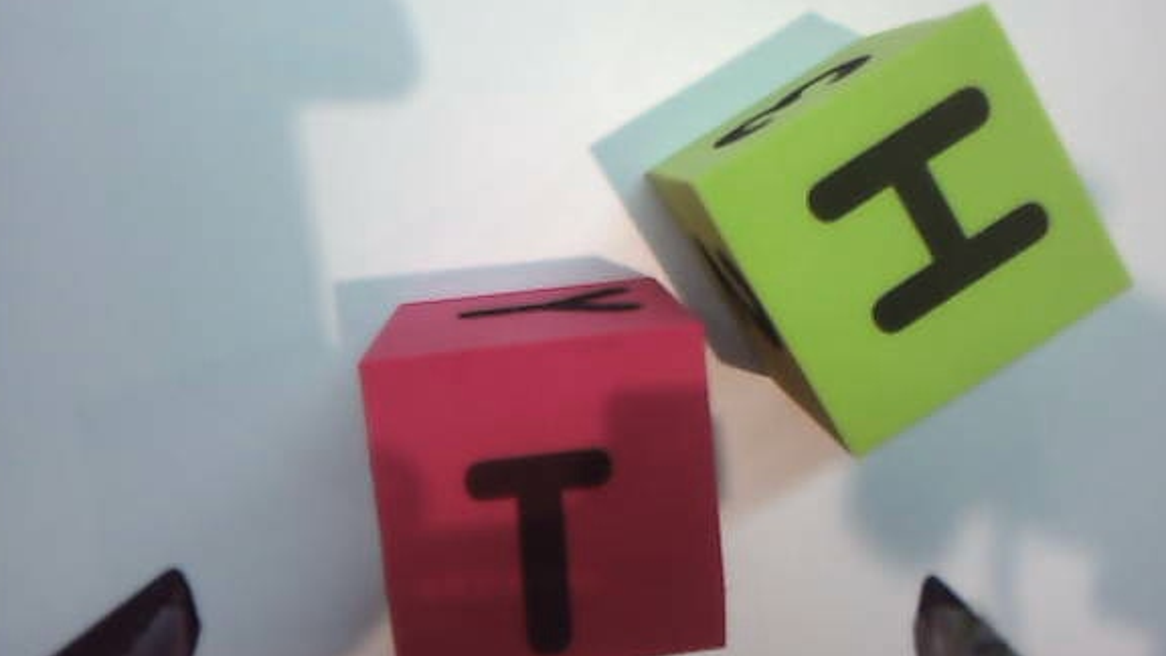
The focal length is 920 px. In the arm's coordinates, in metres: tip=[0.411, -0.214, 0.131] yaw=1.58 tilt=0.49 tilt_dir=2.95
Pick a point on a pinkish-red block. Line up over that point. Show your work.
Pinkish-red block: pixel (539, 436)
Spot straight below the gripper: (548, 493)
Offset right in the picture ≈ -0.002 m
Offset up in the picture ≈ 0.009 m
Picture right, in the arm's axes = (cos(yaw), sin(yaw)) = (cos(1.58), sin(1.58)) = (-0.009, 1.000)
Picture up, in the arm's axes = (-sin(yaw), cos(yaw)) = (-1.000, -0.009)
Move = offset right × picture right + offset up × picture up = -0.002 × (-0.009, 1.000) + 0.009 × (-1.000, -0.009) = (-0.009, -0.002) m
New position = tip + move = (0.411, -0.214) + (-0.009, -0.002) = (0.402, -0.216) m
Length of the move = √((-0.009)² + (-0.002)²) = 0.009 m
Lined up to begin with (within 0.02 m)? 0.009 < 0.02, so yes
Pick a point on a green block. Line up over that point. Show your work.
Green block: pixel (895, 223)
Spot straight below the gripper: (548, 493)
Offset right in the picture ≈ 0.050 m
Offset up in the picture ≈ 0.041 m
Picture right, in the arm's axes = (cos(yaw), sin(yaw)) = (cos(1.58), sin(1.58)) = (-0.009, 1.000)
Picture up, in the arm's axes = (-sin(yaw), cos(yaw)) = (-1.000, -0.009)
Move = offset right × picture right + offset up × picture up = 0.050 × (-0.009, 1.000) + 0.041 × (-1.000, -0.009) = (-0.041, 0.050) m
New position = tip + move = (0.411, -0.214) + (-0.041, 0.050) = (0.370, -0.164) m
Length of the move = √((-0.041)² + 0.050²) = 0.065 m
Lined up to begin with (within 0.02 m)? 0.065 ≥ 0.02, so no
